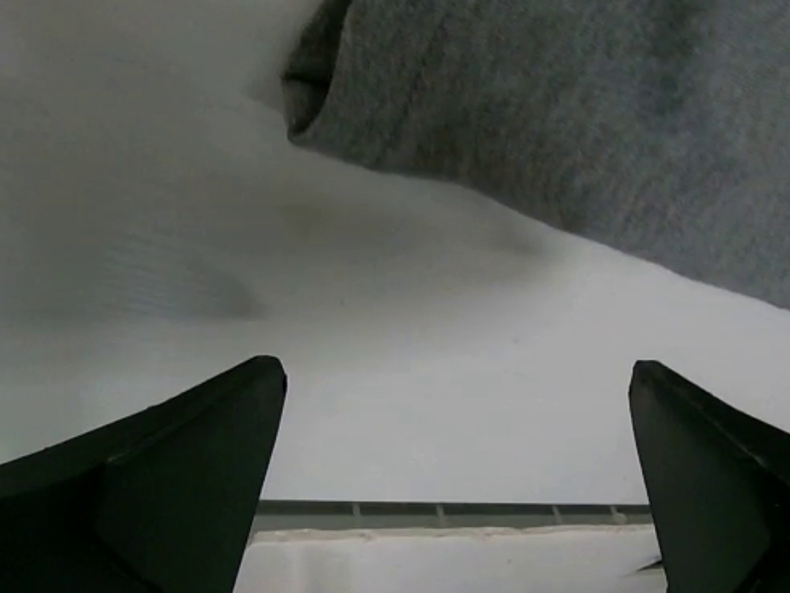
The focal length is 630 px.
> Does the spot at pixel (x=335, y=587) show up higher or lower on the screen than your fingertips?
In the shot, the spot at pixel (x=335, y=587) appears lower than the fingertips.
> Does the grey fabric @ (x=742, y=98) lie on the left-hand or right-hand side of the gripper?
Right!
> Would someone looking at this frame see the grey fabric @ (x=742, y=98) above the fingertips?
Yes.
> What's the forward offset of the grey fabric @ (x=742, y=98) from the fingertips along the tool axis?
Still 42 mm.
